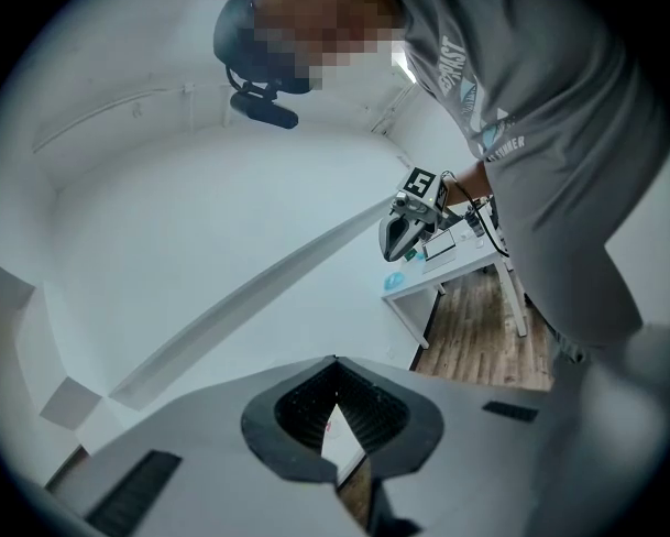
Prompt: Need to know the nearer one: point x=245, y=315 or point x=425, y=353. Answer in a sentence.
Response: Checking point x=245, y=315 against point x=425, y=353, the one with less depth is point x=245, y=315.

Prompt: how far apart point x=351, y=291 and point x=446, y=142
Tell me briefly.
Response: Straight-line distance, point x=351, y=291 to point x=446, y=142: 3.58 m.

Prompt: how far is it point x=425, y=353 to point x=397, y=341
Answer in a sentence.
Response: The segment joining point x=425, y=353 and point x=397, y=341 has a length of 0.35 m.

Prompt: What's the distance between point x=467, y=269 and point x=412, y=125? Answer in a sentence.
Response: The estimated distance from point x=412, y=125 to point x=467, y=269 is 3.59 m.

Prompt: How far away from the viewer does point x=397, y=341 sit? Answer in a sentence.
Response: The distance from the camera to point x=397, y=341 is 1.29 m.

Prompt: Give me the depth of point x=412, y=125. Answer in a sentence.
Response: From where the picture was taken, point x=412, y=125 is about 2.67 m away.

